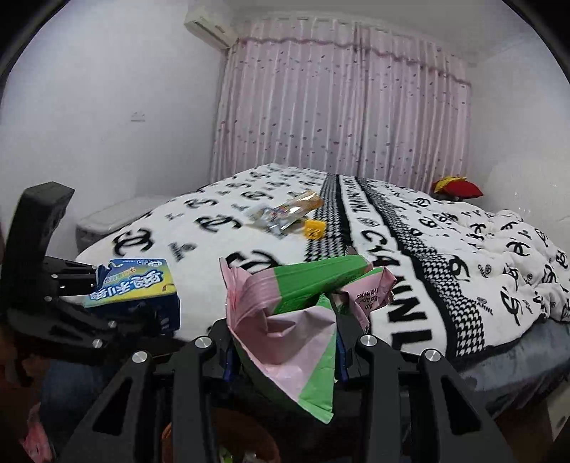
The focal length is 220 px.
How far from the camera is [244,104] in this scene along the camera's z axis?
214.1 centimetres

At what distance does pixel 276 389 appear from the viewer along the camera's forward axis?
0.227 feet

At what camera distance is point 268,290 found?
0.090 meters

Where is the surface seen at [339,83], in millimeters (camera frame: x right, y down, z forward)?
(578, -1794, 1857)

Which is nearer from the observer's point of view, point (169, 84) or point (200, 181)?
point (169, 84)

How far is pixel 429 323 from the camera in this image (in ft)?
0.845

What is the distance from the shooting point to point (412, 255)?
1.420 ft

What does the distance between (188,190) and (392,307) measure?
2.348m

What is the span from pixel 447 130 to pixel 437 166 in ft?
1.594

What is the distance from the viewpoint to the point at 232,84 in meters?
2.031

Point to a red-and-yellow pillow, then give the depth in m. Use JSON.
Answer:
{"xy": [458, 189], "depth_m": 1.559}

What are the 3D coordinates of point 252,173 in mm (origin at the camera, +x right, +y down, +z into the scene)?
(-191, -406, 1149)

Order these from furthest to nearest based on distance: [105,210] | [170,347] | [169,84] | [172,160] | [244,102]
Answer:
[244,102] > [172,160] > [169,84] > [105,210] > [170,347]

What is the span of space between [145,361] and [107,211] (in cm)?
153.1

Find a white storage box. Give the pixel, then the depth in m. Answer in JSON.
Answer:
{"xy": [107, 217], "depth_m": 0.976}

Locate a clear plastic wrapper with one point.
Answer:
(285,212)

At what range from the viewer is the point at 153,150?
147.7 centimetres

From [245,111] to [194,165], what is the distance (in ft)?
2.863

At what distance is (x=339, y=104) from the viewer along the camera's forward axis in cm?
196.5

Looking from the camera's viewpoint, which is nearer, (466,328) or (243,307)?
(243,307)
